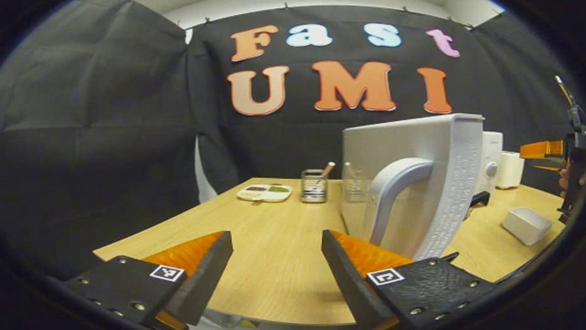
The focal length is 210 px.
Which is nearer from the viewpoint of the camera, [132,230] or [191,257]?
[191,257]

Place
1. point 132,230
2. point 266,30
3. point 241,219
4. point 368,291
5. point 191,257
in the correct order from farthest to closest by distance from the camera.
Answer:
point 266,30 > point 132,230 > point 241,219 > point 191,257 > point 368,291

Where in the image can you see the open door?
(442, 176)

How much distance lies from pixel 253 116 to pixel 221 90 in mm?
284

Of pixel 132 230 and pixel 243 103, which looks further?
pixel 243 103

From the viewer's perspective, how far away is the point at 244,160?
1.059 meters

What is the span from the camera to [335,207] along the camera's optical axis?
550 mm

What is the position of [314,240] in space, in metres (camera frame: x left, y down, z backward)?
(-0.044, 0.166, -0.372)

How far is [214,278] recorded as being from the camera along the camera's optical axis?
10.0cm

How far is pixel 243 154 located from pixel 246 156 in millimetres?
26

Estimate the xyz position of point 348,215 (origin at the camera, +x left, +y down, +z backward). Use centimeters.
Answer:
(-11.9, 12.3, -41.6)

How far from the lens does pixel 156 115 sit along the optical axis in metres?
0.830

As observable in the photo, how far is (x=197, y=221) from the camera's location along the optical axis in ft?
1.438

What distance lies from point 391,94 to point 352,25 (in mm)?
542

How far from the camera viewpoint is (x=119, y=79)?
571 millimetres

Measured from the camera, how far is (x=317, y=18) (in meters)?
0.888

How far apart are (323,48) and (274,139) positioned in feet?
2.009

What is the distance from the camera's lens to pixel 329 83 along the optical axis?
90.3 cm
